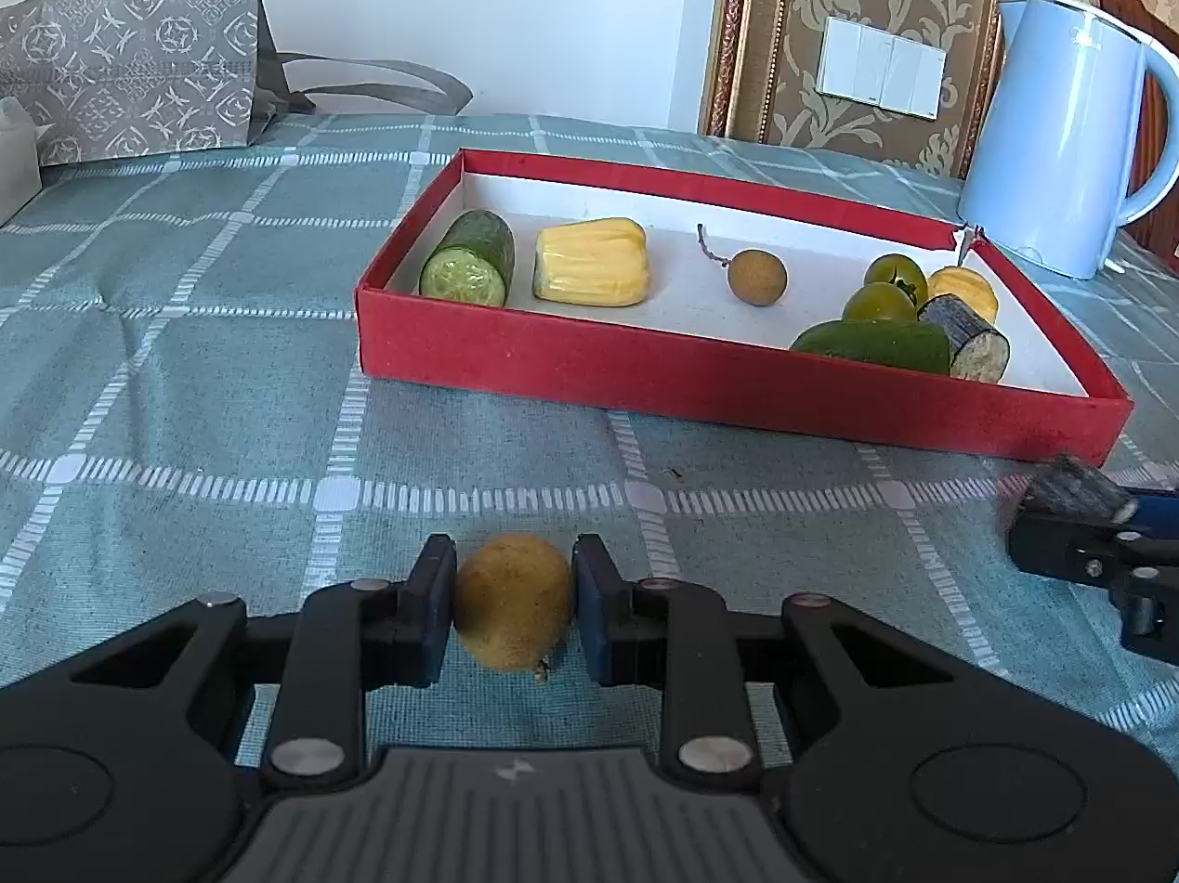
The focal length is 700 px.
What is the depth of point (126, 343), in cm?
24.5
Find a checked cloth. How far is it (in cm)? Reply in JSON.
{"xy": [148, 372], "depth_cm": 22.9}
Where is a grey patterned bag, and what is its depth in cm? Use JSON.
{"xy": [102, 71], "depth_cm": 40.3}
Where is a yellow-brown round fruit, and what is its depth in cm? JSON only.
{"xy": [512, 614], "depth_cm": 12.5}
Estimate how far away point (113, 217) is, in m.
0.35
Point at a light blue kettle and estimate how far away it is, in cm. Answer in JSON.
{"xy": [1073, 136], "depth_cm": 40.1}
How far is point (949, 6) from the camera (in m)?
0.61
